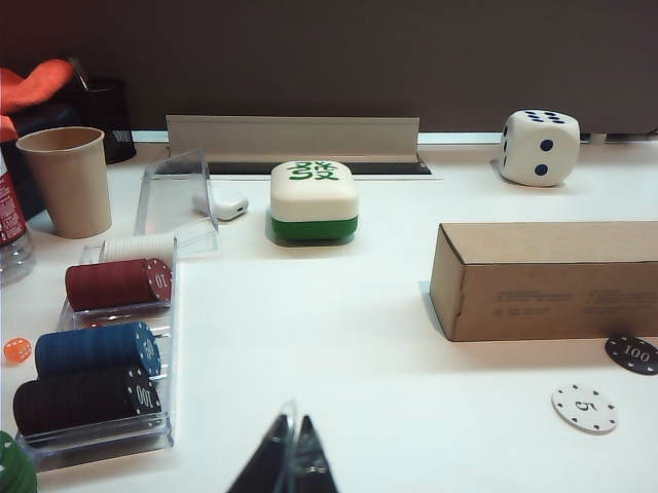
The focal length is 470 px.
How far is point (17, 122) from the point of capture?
0.488m

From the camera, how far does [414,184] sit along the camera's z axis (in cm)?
60.7

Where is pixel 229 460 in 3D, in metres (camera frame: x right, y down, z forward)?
(-0.059, 0.117, 0.256)

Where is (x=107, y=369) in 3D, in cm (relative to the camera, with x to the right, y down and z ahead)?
(-13.1, 6.9, 26.7)

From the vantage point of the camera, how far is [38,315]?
1.176 ft

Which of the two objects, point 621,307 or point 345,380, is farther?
point 621,307

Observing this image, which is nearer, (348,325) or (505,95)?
(348,325)

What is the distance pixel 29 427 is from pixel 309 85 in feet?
1.852

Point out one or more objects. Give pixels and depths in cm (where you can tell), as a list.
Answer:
- large white-and-green tile-shaped block [314, 200]: 43.5 cm
- clear plastic rack [149, 428]

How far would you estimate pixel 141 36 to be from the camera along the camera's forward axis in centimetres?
62.6

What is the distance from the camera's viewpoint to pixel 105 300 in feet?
1.101

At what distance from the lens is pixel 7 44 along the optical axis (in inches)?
24.23

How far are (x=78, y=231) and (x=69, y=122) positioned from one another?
0.577 feet

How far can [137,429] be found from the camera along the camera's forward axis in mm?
251

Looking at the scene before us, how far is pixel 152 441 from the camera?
26.3 cm

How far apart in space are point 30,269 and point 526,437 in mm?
411

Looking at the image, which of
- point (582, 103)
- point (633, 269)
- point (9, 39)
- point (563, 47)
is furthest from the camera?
point (582, 103)

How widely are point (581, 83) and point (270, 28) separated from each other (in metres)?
0.474
